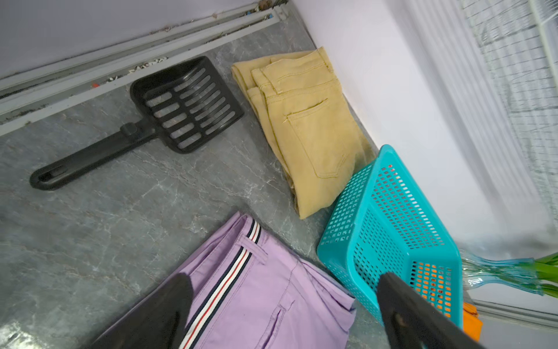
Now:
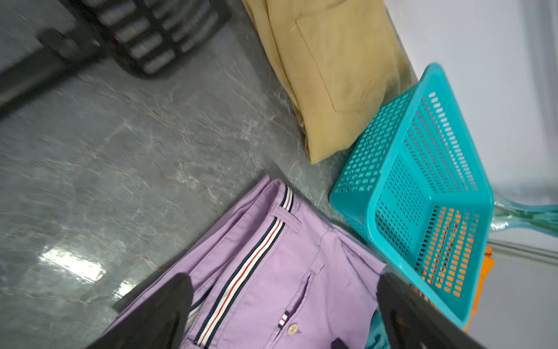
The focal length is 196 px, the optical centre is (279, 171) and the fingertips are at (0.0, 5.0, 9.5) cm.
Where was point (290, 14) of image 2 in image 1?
[283, 112]
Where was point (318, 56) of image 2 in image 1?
[303, 138]
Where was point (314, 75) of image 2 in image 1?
[301, 151]
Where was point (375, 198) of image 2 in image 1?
[352, 246]
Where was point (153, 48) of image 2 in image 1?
[186, 131]
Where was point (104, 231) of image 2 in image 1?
[126, 273]
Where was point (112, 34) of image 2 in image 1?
[160, 123]
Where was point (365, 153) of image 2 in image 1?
[344, 210]
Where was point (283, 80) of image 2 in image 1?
[278, 154]
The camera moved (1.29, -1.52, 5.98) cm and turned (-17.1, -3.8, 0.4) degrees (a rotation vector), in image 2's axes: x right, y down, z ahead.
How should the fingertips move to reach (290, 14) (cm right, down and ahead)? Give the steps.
Same point in image 1: (283, 112)
Lens distortion: small, but non-square pixels can throw off triangulation
Depth ~ 23.0 cm
Right of the camera ~ 1.2 cm
Down from the camera ~ -17.4 cm
From the fingertips = (right, down, depth) - fingertips = (1.2, -17.4, 23.0) - (0.0, 5.0, 9.5) = (1.2, -22.4, 13.5) cm
Is that point where the fingertips would close? no
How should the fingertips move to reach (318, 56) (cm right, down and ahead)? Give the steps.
Same point in image 1: (303, 138)
Lens distortion: small, but non-square pixels can throw off triangulation
Depth ~ 24.4 cm
Right of the camera ~ 4.8 cm
Down from the camera ~ -13.5 cm
From the fingertips = (right, down, depth) - fingertips = (4.8, -13.5, 24.4) - (0.0, 5.0, 9.5) = (4.8, -18.5, 14.9) cm
Is that point where the fingertips would close? no
